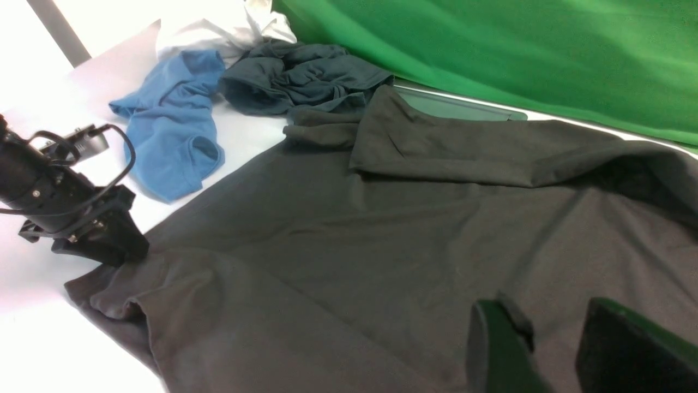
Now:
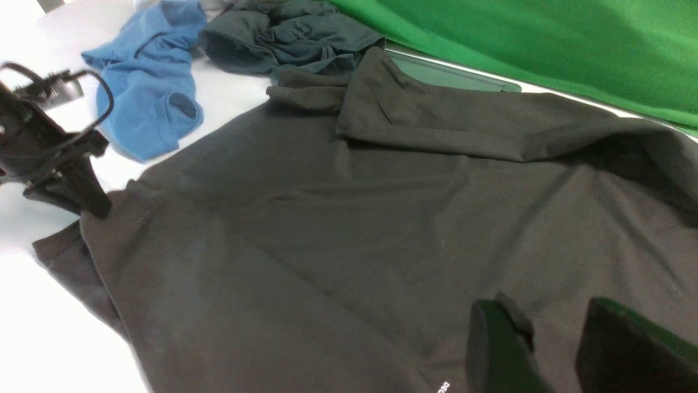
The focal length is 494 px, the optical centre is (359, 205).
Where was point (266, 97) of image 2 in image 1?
[283, 136]
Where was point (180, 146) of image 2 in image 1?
[203, 186]
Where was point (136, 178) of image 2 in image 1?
[163, 218]
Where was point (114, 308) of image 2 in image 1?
[146, 344]
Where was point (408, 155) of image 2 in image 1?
[420, 186]
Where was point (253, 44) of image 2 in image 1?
[269, 88]
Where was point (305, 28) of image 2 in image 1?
[318, 70]
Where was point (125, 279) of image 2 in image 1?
[154, 315]
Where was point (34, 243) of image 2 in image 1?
[65, 284]
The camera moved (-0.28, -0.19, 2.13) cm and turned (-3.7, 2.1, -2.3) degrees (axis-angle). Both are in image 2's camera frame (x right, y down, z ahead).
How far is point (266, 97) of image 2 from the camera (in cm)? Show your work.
Same point in image 1: (283, 136)
Lens distortion: small
Without the rotation = (283, 136) rotated by (3.7, -2.1, 2.3) degrees = (267, 99)
Parallax in y = 99 - 97 = 2 px, too small to triangulate
Depth by eye: about 67.8 cm
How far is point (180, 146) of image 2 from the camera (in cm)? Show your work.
Same point in image 1: (203, 186)
Lens distortion: small
Without the rotation = (203, 186) rotated by (3.7, -2.1, 2.3) degrees = (184, 147)
Parallax in x = 184 - 180 = 4 px, too small to triangulate
Depth by eye: about 62.8 cm
